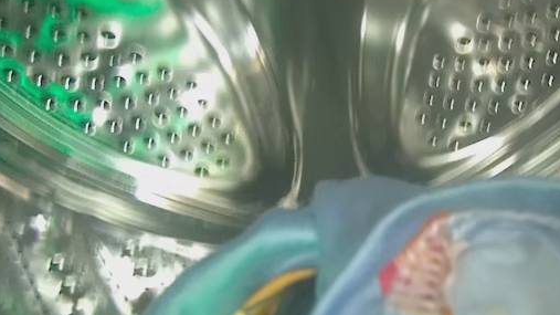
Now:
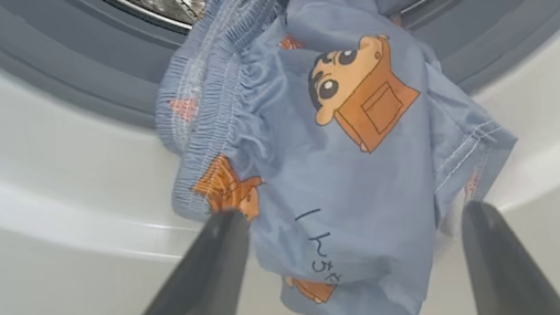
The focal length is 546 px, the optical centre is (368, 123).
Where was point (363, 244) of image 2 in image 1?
out of view
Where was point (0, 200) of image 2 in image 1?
out of view
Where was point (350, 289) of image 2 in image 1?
out of view
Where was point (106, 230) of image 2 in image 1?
out of view
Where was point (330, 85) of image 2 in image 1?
out of view
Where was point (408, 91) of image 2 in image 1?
out of view
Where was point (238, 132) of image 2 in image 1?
out of view
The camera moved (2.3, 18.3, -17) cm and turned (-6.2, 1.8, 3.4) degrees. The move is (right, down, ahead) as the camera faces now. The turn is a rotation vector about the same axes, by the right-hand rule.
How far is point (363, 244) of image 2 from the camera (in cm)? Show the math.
Same point in image 1: out of view, so can't triangulate
Depth ≈ 22.4 cm
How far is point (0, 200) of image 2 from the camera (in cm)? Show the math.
Same point in image 1: out of view, so can't triangulate
Depth ≈ 26.1 cm
